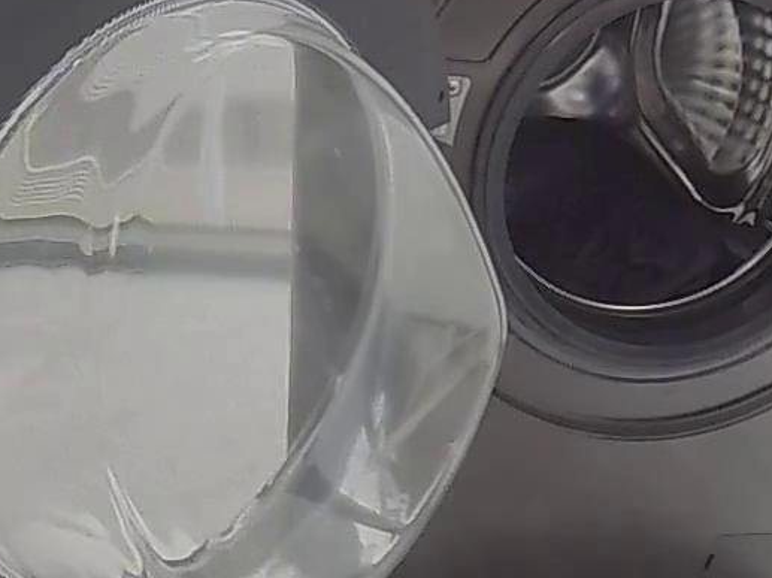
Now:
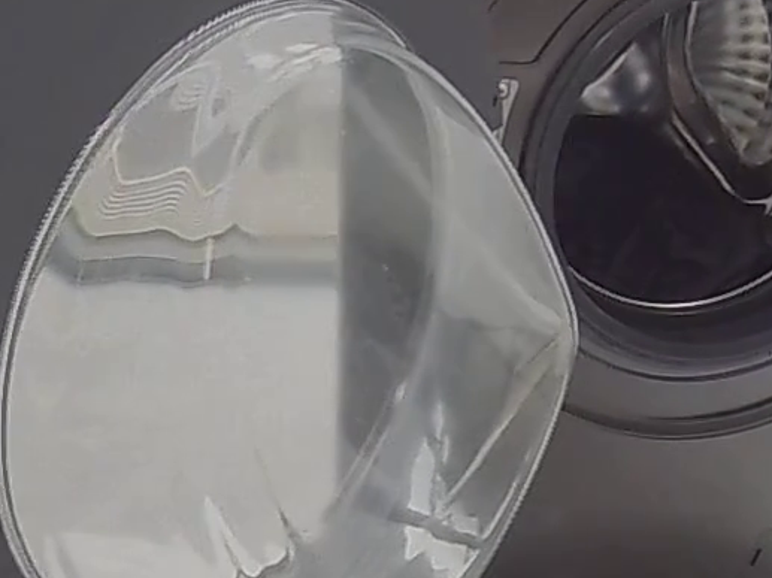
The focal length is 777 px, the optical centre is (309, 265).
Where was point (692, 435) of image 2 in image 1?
[642, 437]
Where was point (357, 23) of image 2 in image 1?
[289, 15]
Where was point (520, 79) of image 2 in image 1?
[472, 77]
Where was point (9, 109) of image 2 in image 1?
out of view
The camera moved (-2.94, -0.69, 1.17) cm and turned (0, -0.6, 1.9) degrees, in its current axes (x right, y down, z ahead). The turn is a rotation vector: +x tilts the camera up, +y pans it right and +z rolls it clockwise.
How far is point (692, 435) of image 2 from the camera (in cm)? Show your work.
Same point in image 1: (642, 437)
Lens distortion: too large to triangulate
Depth by eye: about 62.4 cm
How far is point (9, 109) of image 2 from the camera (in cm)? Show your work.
Same point in image 1: out of view, so can't triangulate
Depth by eye: about 20.2 cm
